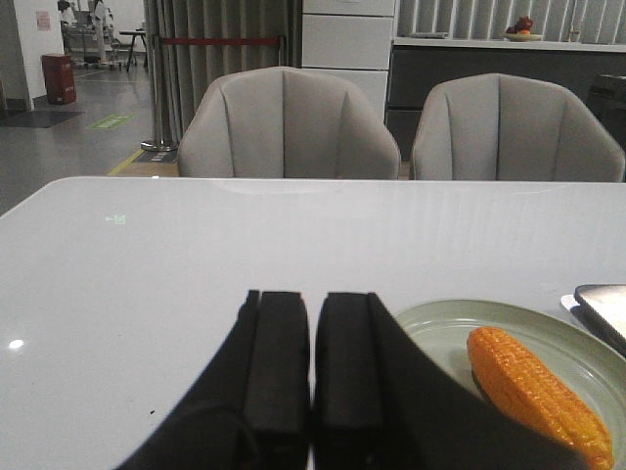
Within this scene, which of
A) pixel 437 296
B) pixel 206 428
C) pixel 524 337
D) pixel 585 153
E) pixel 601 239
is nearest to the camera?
pixel 206 428

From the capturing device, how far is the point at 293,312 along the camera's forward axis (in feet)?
0.334

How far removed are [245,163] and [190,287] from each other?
0.624 meters

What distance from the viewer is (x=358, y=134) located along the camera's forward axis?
1.087 meters

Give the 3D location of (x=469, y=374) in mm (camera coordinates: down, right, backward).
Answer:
(128, 124, -383)

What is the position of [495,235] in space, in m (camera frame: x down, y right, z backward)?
(0.031, 0.251, -0.665)

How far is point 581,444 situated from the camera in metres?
0.279

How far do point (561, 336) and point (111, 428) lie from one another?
0.364 m

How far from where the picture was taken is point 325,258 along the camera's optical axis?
23.15 inches

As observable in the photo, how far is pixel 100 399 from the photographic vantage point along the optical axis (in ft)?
1.182

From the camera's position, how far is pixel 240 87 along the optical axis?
3.585 feet

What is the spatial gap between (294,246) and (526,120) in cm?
81.1

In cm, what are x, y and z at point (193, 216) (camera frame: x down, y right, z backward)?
(0.5, -17.5, -69.5)

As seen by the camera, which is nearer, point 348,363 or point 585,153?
point 348,363

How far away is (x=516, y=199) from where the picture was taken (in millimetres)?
814

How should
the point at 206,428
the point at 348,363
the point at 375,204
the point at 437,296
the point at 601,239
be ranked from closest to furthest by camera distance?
the point at 206,428 < the point at 348,363 < the point at 437,296 < the point at 601,239 < the point at 375,204

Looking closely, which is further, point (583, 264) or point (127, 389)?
point (583, 264)

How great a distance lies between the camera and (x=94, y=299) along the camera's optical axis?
48.8 cm

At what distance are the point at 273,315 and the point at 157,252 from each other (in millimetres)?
521

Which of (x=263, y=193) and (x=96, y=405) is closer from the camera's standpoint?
(x=96, y=405)

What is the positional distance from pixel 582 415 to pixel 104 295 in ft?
1.410

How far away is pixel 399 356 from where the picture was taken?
0.283ft

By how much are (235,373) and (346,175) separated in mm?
1039
